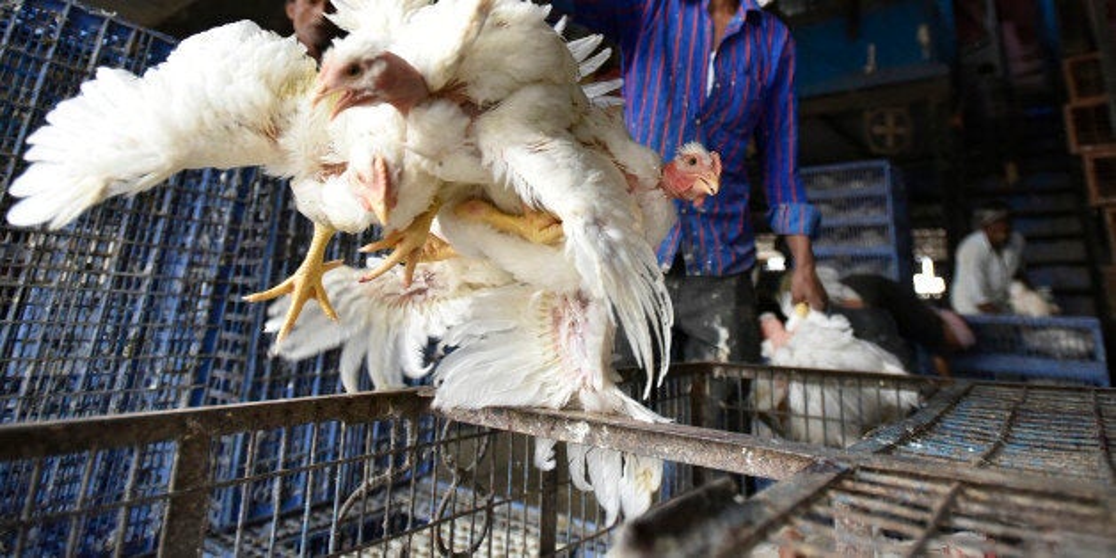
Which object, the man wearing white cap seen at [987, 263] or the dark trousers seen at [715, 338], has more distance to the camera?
man wearing white cap

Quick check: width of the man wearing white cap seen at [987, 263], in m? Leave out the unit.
0.4

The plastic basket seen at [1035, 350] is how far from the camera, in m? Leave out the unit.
3.0

